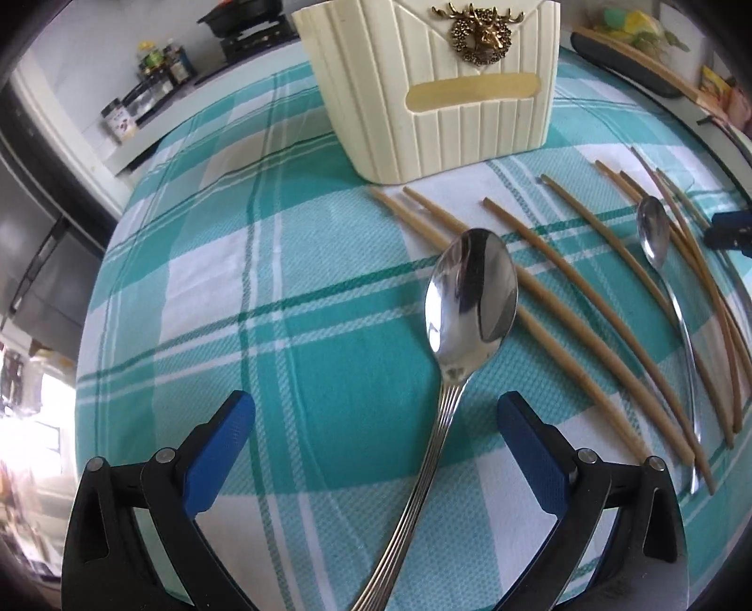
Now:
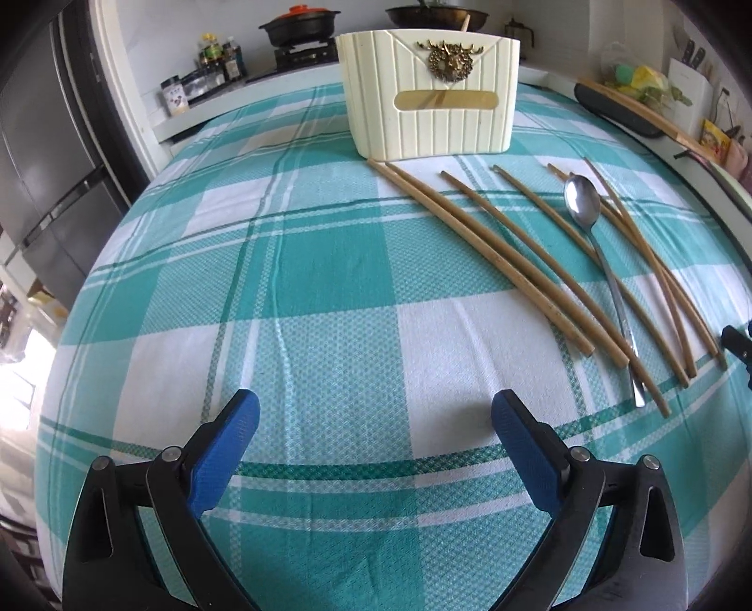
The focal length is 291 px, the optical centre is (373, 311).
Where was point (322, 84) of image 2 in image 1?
[282, 68]
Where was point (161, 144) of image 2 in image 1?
[117, 176]
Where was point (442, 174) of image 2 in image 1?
[486, 204]
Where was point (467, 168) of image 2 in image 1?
[511, 183]
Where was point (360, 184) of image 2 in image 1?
[376, 236]
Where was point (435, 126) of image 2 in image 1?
[464, 128]
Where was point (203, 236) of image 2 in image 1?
[185, 344]
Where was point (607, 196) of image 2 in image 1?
[662, 200]
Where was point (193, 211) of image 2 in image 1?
[163, 295]
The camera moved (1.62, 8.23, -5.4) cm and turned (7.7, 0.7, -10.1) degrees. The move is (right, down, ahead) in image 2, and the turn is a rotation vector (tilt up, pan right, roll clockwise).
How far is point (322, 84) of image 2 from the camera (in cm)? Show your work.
Same point in image 1: (282, 68)
Lens distortion: too large to triangulate
Depth: about 49.2 cm
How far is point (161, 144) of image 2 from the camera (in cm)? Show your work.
Same point in image 1: (117, 176)
Lens distortion: too large to triangulate
Depth: about 50.5 cm
